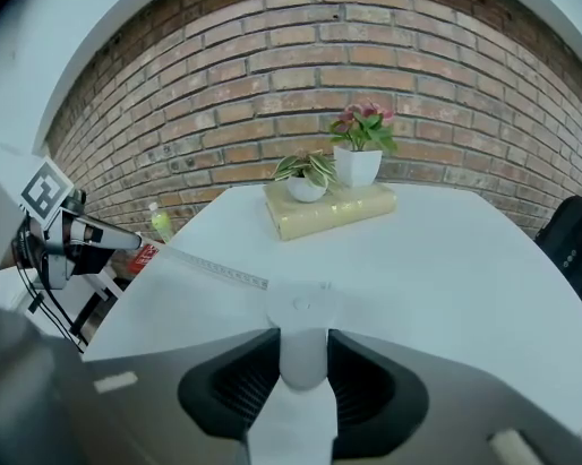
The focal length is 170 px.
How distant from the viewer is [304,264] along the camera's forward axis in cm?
22.0

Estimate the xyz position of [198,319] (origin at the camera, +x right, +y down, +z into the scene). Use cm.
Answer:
(-10.7, 9.6, 16.9)

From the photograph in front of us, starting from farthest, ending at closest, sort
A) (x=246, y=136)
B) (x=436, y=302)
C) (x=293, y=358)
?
1. (x=246, y=136)
2. (x=436, y=302)
3. (x=293, y=358)

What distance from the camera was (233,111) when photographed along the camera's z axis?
0.417 metres

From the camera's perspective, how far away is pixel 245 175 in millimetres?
519

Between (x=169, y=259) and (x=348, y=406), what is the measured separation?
0.321 m

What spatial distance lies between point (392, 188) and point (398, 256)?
10.88 inches

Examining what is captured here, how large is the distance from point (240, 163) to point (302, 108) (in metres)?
0.236

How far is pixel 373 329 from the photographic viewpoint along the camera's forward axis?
5.27 inches

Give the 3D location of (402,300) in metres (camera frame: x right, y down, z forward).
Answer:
(0.119, 0.072, 0.152)

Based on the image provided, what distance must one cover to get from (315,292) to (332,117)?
1.433 ft

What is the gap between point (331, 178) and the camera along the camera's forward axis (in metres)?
0.221

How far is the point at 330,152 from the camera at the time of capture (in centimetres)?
43.6

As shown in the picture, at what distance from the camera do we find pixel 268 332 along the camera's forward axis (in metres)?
0.097

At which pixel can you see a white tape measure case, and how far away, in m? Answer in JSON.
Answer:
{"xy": [301, 306], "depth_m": 0.115}

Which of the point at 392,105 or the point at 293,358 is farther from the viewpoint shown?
the point at 392,105

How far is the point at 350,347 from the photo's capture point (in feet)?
0.238

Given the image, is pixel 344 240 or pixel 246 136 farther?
pixel 246 136
